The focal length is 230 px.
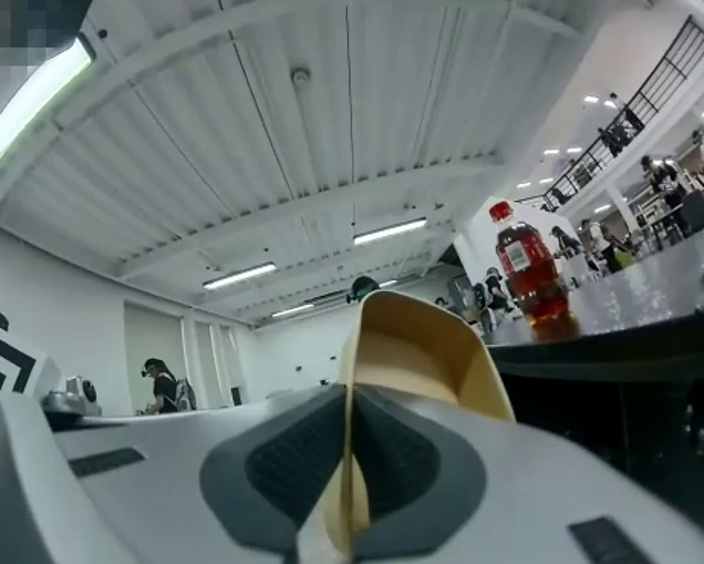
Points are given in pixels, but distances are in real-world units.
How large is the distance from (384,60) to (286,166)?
1.258 metres

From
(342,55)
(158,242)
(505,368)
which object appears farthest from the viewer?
(158,242)

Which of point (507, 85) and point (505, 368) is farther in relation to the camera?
point (507, 85)

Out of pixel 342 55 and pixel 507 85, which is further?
pixel 507 85

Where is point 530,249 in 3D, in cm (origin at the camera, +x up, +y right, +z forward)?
(3.6, 20.8, 22.9)

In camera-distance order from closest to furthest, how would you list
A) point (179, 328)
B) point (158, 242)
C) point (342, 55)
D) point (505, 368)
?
point (505, 368)
point (342, 55)
point (158, 242)
point (179, 328)

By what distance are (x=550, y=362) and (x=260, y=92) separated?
1.973 meters

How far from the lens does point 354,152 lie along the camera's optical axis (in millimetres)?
2119

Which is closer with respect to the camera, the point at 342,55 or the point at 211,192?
the point at 342,55

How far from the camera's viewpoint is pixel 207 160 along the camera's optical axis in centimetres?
162.8

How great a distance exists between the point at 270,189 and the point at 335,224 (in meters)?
1.258

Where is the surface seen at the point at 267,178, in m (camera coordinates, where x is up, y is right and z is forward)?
(1.024, -0.846, 2.086)

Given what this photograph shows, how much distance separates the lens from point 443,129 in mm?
2077

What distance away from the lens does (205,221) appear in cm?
231.6

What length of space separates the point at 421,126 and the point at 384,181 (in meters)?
0.757

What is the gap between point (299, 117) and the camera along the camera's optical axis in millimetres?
1571

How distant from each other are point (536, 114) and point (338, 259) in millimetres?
3710

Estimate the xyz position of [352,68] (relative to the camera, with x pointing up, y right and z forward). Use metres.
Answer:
(1.543, 0.011, 1.292)

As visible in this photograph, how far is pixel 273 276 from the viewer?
4.182m

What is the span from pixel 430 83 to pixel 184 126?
6.627 ft

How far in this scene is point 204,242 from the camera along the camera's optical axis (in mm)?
2412

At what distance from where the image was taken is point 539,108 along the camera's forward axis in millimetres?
1704

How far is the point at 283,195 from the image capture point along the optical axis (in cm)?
239.8
